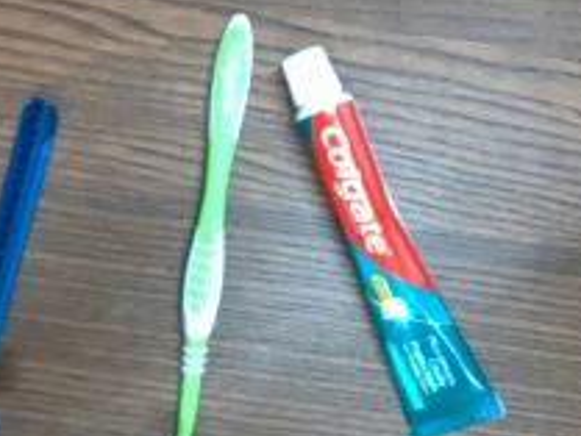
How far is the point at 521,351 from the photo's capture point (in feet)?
1.087

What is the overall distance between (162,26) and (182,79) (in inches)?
0.81

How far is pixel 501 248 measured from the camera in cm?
33.4

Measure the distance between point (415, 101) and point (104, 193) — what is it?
11.8cm

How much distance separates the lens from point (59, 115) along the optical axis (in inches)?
12.72

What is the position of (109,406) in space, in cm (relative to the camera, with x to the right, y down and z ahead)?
(-6.2, 6.6, 31.7)

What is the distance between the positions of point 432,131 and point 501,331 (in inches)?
3.08

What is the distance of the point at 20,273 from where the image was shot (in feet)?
1.041

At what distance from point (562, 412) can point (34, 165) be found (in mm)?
209

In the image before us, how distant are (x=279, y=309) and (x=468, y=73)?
113 mm

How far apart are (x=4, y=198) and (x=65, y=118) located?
3.6 centimetres

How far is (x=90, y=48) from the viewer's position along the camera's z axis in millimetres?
326

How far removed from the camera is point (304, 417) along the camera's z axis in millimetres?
322

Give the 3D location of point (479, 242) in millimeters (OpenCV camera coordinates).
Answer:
(70, 9, 333)

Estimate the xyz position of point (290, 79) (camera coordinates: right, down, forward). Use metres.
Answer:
(0.000, -0.049, 0.316)

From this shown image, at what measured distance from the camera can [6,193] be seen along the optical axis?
1.024 ft

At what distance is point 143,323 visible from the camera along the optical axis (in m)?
0.320

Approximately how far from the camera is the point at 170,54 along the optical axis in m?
0.328
